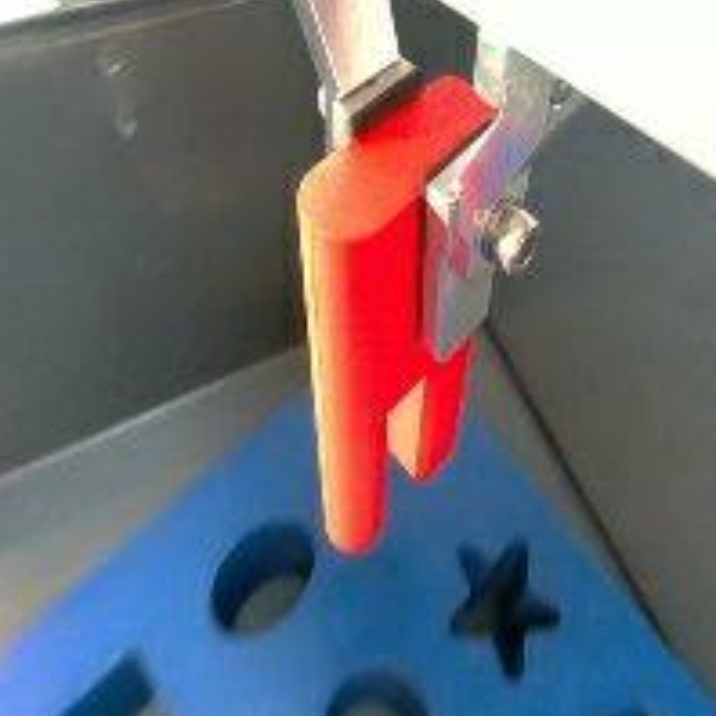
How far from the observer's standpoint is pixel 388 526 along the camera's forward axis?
239mm

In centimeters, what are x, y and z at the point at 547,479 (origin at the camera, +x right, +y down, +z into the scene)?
(10.6, 5.1, 30.9)

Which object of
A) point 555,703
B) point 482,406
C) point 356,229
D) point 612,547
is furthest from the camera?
point 482,406

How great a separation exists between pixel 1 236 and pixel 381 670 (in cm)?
21.0

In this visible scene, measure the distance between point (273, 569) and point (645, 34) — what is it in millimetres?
241

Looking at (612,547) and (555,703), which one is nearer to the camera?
(555,703)

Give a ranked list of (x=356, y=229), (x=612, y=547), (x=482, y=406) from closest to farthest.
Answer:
(x=356, y=229) → (x=612, y=547) → (x=482, y=406)

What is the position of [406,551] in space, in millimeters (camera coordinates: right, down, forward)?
(21, 61, 234)

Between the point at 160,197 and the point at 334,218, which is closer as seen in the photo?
the point at 334,218

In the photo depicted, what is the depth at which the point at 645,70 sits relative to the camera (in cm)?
6.3

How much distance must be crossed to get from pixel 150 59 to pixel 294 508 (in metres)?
0.15

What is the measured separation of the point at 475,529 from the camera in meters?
0.24

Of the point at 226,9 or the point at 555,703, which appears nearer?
the point at 555,703

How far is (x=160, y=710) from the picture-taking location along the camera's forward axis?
0.802ft

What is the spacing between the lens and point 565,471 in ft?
1.02

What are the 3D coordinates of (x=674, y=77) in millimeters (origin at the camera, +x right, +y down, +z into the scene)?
(35, -23, 61)

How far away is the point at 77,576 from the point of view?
0.27m

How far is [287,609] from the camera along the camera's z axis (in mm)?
269

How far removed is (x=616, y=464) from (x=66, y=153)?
0.930 ft

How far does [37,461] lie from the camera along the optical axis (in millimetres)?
298

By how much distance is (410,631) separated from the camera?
0.717 ft

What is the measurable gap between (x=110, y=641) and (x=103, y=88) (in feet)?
0.55

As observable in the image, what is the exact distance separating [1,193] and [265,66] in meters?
0.12
